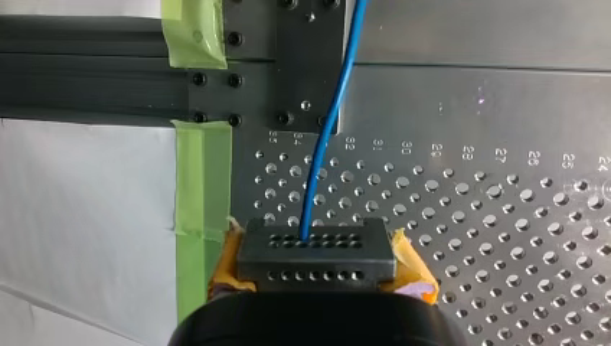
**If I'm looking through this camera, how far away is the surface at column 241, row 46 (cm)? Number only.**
32.4

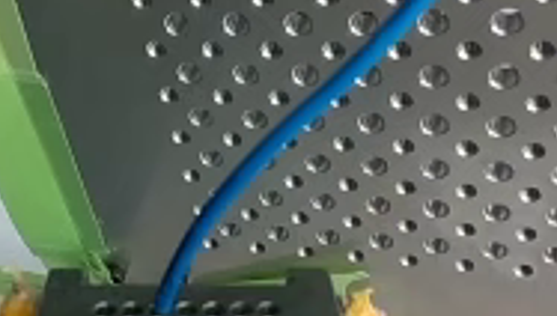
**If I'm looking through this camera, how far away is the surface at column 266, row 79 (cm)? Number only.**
30.2

